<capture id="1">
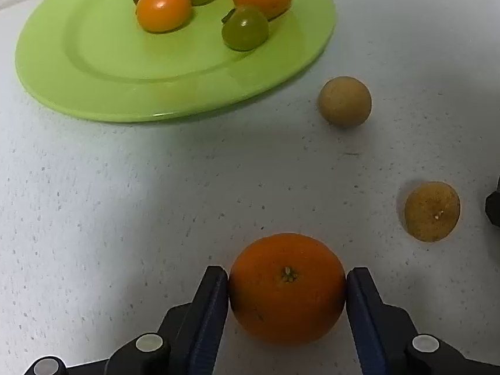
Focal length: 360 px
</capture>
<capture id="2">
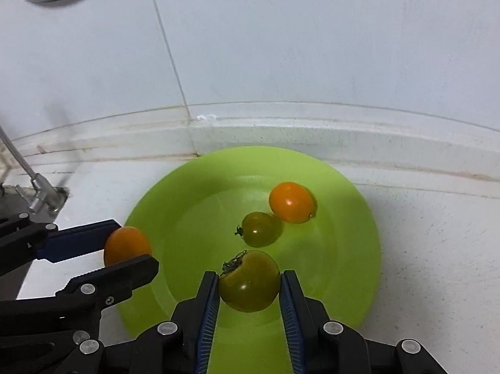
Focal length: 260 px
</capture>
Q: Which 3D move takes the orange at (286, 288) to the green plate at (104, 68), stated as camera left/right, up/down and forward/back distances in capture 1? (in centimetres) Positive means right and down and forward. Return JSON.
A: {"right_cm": -10.8, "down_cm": -10.0, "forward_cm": 8.0}
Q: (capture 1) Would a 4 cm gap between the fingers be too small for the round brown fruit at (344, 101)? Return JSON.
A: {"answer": false}
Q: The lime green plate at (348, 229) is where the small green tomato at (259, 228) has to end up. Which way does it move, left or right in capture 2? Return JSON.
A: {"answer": "right"}
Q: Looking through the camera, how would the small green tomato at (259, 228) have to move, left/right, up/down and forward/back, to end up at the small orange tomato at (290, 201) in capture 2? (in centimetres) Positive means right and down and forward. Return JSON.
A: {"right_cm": 2.3, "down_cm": -2.0, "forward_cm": 0.1}
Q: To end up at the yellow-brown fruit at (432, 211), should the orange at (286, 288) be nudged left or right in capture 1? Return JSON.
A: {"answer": "right"}
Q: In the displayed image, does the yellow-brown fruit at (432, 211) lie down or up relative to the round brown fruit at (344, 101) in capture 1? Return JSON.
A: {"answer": "down"}
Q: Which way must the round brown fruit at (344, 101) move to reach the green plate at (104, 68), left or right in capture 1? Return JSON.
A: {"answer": "left"}
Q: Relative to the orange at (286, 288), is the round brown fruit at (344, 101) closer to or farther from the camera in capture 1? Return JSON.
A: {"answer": "farther"}
